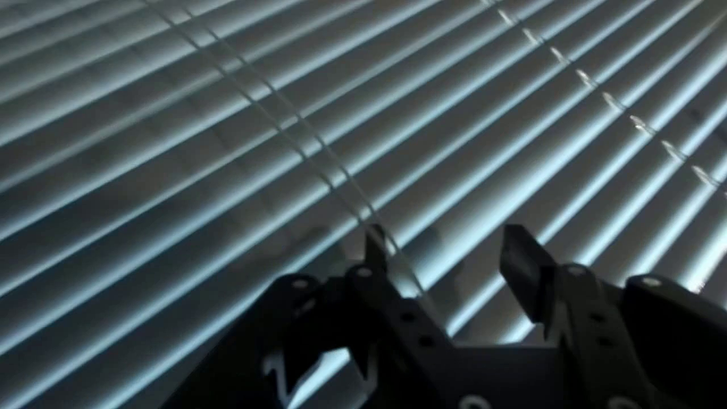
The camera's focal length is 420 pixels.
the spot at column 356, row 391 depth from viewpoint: 0.188 m.
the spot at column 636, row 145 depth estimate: 0.287 m.
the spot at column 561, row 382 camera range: 0.085 m.
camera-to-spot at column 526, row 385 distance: 0.084 m.
